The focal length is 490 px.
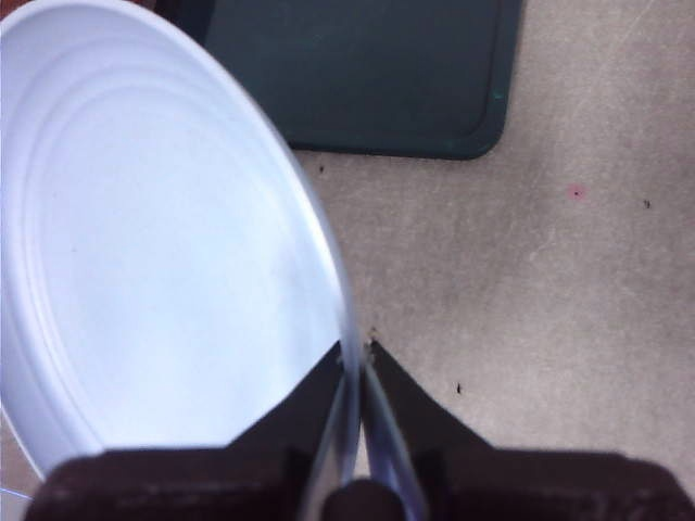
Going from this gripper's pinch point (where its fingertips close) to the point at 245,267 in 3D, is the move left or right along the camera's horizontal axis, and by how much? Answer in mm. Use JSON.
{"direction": "left", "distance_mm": 37}

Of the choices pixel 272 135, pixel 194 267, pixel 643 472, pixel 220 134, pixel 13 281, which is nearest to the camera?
pixel 643 472

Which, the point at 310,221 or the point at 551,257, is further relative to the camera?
the point at 551,257

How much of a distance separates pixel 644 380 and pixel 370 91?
237 millimetres

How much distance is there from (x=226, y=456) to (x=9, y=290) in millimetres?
201

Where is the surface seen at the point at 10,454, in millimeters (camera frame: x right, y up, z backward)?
(-250, -141, -352)

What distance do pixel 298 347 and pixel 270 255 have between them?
31 millimetres

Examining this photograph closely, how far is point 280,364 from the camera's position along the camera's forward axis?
0.532 feet

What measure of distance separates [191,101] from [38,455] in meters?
0.16

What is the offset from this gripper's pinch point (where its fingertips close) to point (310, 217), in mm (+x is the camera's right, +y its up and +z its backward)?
(-11, 39, 13)

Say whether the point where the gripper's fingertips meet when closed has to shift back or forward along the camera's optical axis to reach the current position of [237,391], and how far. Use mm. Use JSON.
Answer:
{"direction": "forward", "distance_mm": 52}

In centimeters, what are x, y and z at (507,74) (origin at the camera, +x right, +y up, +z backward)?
(9.4, 11.4, -30.4)

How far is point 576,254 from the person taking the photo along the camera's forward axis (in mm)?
284

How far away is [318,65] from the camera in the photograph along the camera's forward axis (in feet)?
1.11

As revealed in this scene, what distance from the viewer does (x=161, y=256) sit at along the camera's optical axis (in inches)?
6.92

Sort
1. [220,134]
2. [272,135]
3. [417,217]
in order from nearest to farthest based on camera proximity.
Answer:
[272,135], [220,134], [417,217]

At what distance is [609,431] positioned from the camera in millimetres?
264

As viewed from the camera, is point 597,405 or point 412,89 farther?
point 412,89

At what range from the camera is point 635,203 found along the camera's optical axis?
11.03 inches

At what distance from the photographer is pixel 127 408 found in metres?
0.20

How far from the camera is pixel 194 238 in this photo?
166 mm

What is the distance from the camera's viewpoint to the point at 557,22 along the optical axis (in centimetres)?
30.8

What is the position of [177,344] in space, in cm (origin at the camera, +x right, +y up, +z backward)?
(-6.7, -3.2, -18.4)

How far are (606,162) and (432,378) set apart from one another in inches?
6.40

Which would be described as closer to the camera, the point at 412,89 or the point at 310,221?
the point at 310,221

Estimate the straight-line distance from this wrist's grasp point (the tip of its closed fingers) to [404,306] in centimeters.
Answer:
18.1

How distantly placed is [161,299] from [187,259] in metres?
0.02
